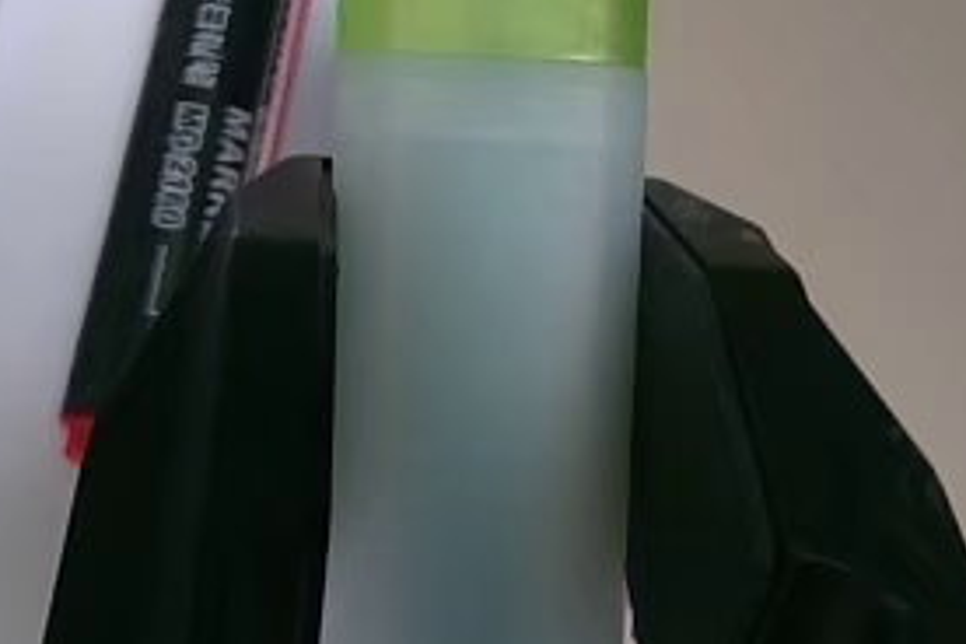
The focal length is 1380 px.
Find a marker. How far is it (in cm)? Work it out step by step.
Pixel: (190, 141)
Endpoints: (156, 42), (268, 70)
Size in the image = √((268 - 156)² + (70 - 42)²) = 115 px
Real size ≈ 1.6 cm
Depth = focal length × real size / size in the image = 1380 × 1.6 / 115 = 19.2 cm
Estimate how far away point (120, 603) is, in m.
0.073
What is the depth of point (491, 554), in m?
0.104
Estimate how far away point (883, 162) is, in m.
0.194
